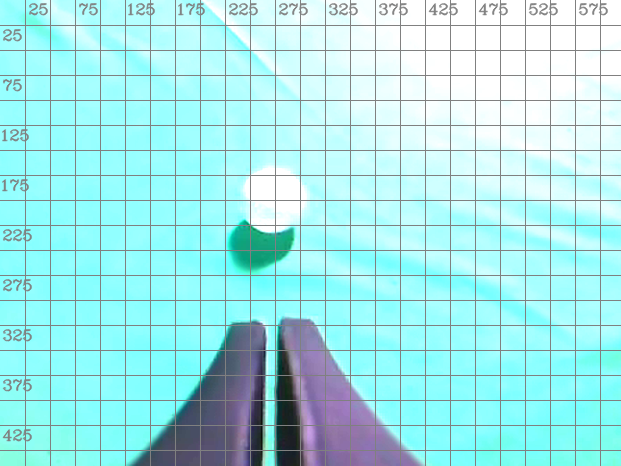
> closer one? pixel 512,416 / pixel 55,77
Pixel 512,416
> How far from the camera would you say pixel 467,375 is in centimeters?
Approx. 38.1 cm
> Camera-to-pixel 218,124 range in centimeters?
Approx. 51.7 cm
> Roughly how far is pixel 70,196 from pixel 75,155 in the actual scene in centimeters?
Approx. 4.3 cm
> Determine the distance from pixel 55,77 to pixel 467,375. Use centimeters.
Approx. 39.8 cm
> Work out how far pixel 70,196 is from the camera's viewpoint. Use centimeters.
Approx. 45.8 cm
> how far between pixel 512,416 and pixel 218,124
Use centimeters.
Approx. 28.9 cm
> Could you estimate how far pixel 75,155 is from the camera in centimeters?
Approx. 48.7 cm
